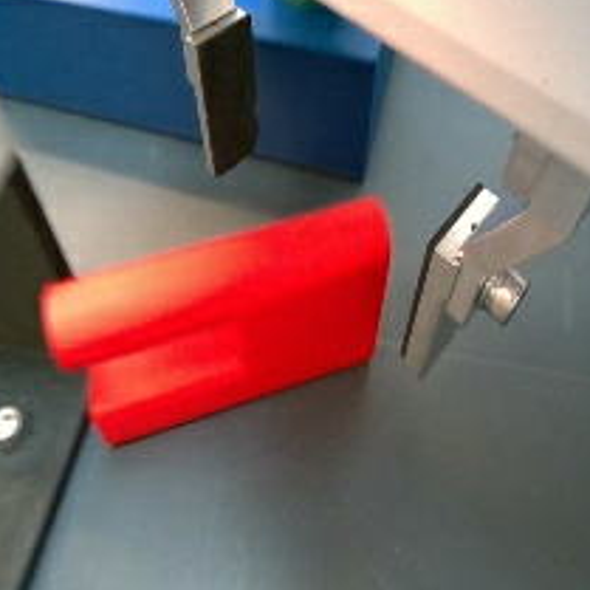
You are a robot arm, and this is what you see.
Prompt: I want to know how far the surface at 275,173 is from the camera. Use cm. Reply in plain English.
Response: Roughly 22.8 centimeters.

Prompt: Say the depth of the surface at 292,410. Use cm. Reply in plain English.
Response: The surface at 292,410 sits about 16.3 centimeters away.

Prompt: Can you see whether the surface at 63,334 or the surface at 108,376 is farther from the camera? Reply in plain English.
Response: The surface at 108,376 lies farther out.

